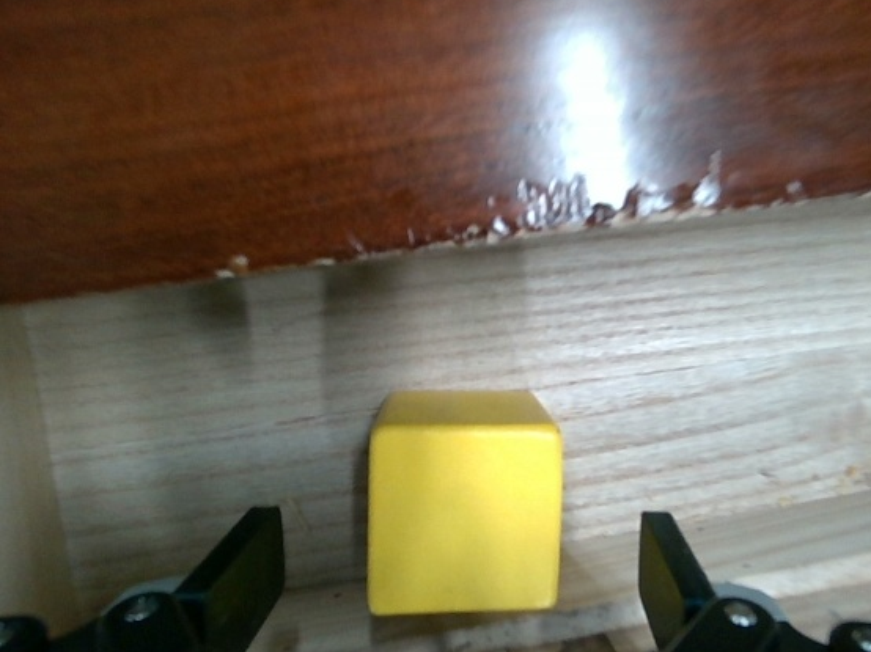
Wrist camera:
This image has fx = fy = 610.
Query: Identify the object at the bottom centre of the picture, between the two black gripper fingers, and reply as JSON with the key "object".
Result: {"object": "yellow block"}
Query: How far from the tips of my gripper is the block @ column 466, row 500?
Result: 1.2 cm
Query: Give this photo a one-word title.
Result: Drawer
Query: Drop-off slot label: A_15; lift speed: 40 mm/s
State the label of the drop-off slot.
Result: A_15
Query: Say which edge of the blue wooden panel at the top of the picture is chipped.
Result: The panel is reddish-brown, not blue; its lower edge
